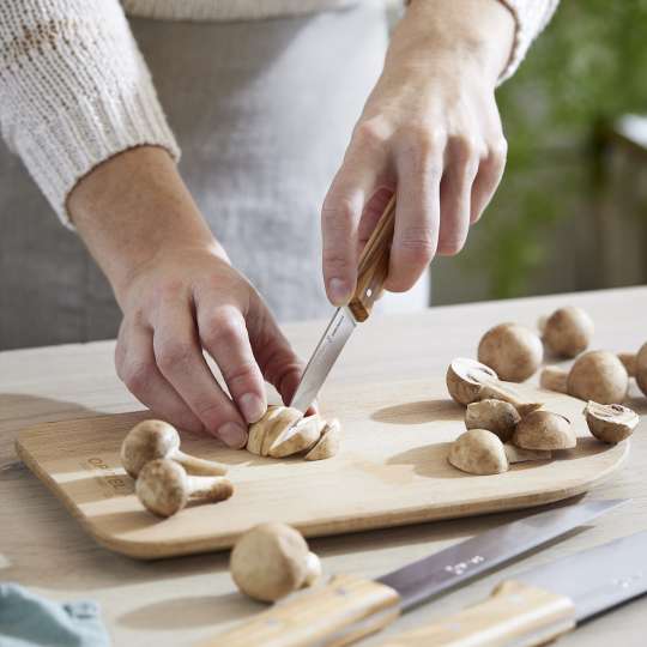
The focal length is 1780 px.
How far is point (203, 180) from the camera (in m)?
1.366
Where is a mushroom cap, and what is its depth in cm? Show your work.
Position in the image: (270, 561)
Edges: (236, 584), (304, 539)
Span in pixels = sqrt((304 - 236)**2 + (584 - 539)**2) = 82 px
Actual span ~ 3.7 cm
Depth = focal length * actual span / span in pixels = 1780 * 3.7 / 82 = 80.3 cm
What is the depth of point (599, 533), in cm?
89.6
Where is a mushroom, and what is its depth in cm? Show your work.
Position in the image: (161, 447)
Edges: (124, 440), (225, 467)
Span in pixels = sqrt((225 - 124)**2 + (467 - 440)**2) = 105 px
Actual span ~ 5.4 cm
Depth = focal length * actual span / span in pixels = 1780 * 5.4 / 105 = 91.5 cm
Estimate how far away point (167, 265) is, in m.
1.037
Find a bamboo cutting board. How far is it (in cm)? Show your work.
Position in the image: (319, 490)
Edges: (50, 485), (626, 452)
Span in pixels = sqrt((626 - 50)**2 + (485 - 452)**2) = 577 px
Actual span ~ 30.0 cm
Depth = focal length * actual span / span in pixels = 1780 * 30.0 / 577 = 92.5 cm
